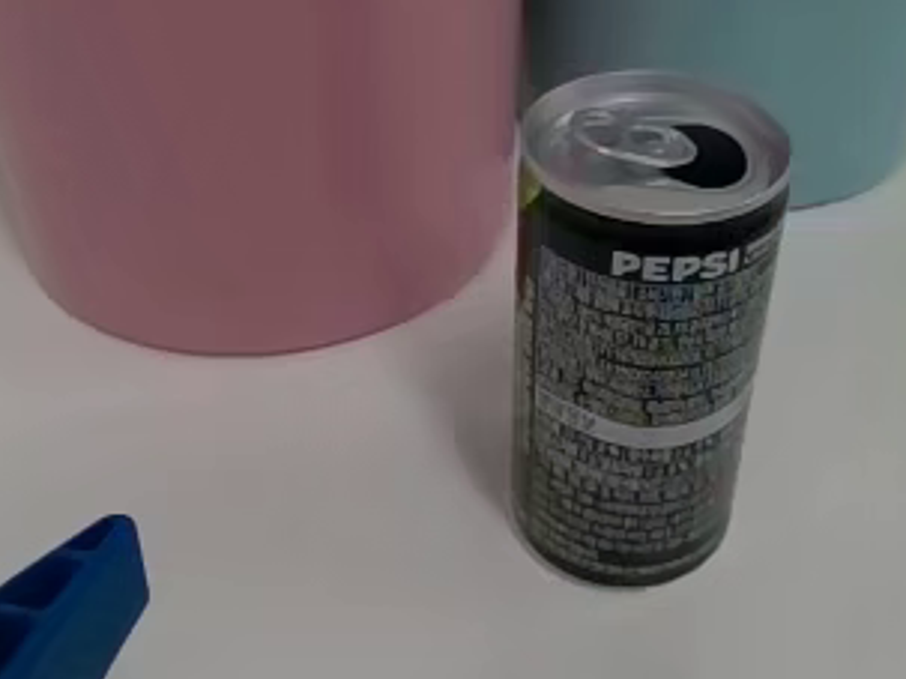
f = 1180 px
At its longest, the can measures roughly 11.2cm.
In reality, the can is 4.8cm wide.
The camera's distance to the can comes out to 20.7cm.
